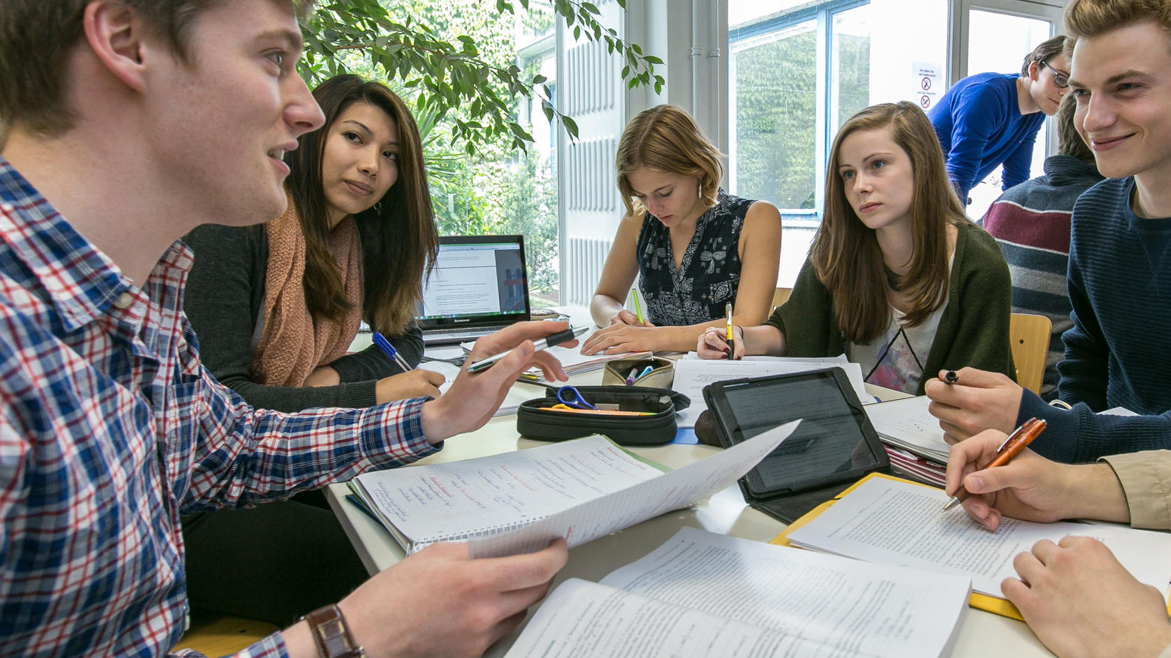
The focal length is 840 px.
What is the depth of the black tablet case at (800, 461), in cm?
100.0
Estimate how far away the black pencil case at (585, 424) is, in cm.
126.3
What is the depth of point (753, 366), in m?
1.58
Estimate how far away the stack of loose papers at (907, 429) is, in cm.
128.4
